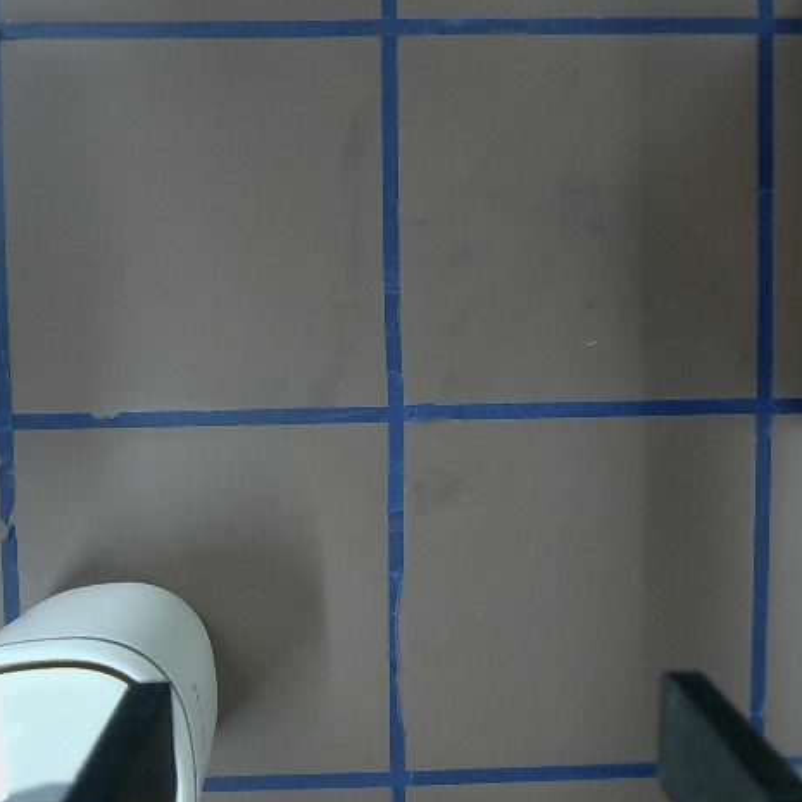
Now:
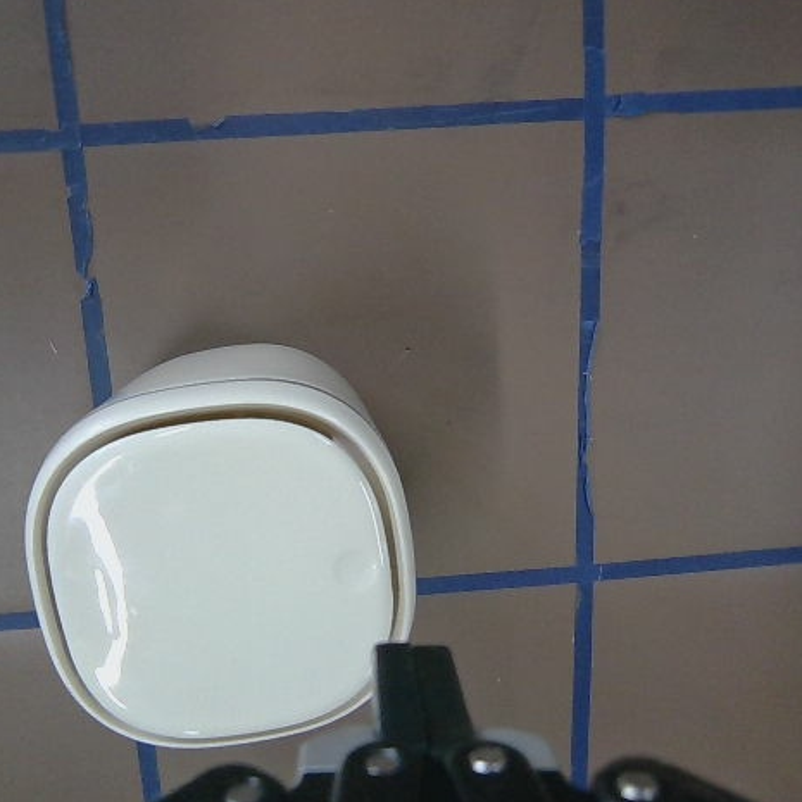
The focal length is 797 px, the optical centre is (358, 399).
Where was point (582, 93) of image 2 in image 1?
[386, 403]
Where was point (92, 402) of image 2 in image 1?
[1, 620]
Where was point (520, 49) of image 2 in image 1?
[338, 371]
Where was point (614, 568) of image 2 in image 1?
[423, 775]
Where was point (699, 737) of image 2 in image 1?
out of view
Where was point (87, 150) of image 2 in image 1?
[15, 433]
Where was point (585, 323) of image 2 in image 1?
[392, 573]
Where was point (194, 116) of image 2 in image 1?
[96, 411]
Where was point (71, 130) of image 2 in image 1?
[5, 418]
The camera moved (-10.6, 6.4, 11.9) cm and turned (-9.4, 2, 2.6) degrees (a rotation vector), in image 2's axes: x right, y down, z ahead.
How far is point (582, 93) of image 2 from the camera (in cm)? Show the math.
Match in image 1: (386, 403)
Lens distortion: small
Without the rotation = (386, 403) rotated by (9.4, -2, -2.6) degrees = (355, 271)
Disparity in x = 355 - 582 = -227 px
Pixels from centre = 355 - 358 = -3 px
Depth = (focal length × move right - pixels from centre × move ahead) / disparity = (797 × (-10.6) - (-3) × 11.9) / (-227) = (-8448.2 - (-35.7)) / (-227) = -8412.5 / (-227) = 37.1 cm
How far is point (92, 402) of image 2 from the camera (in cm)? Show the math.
Match in image 1: (1, 620)
Lens distortion: small
Without the rotation = (1, 620) rotated by (9.4, -2, -2.6) degrees = (-13, 503)
Disparity in x = -13 - 92 = -105 px
Pixels from centre = -13 - 358 = -371 px
Depth = (focal length × move right - pixels from centre × move ahead) / disparity = (797 × (-10.6) - (-371) × 11.9) / (-105) = (-8448.2 - (-4414.9)) / (-105) = -4033.3 / (-105) = 38.4 cm
